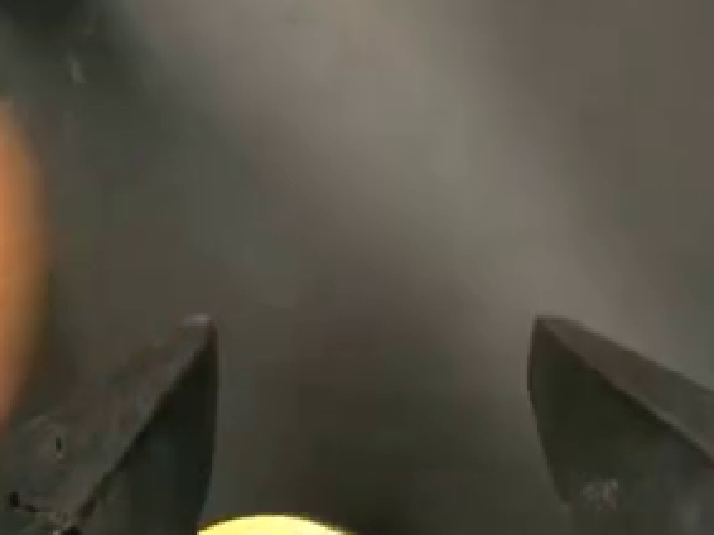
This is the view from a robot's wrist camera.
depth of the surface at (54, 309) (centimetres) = 39
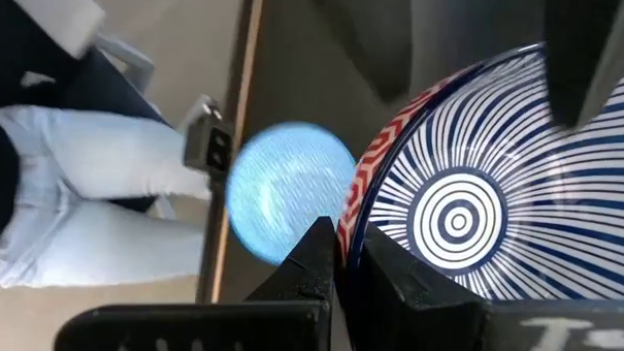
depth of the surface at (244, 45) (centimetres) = 40
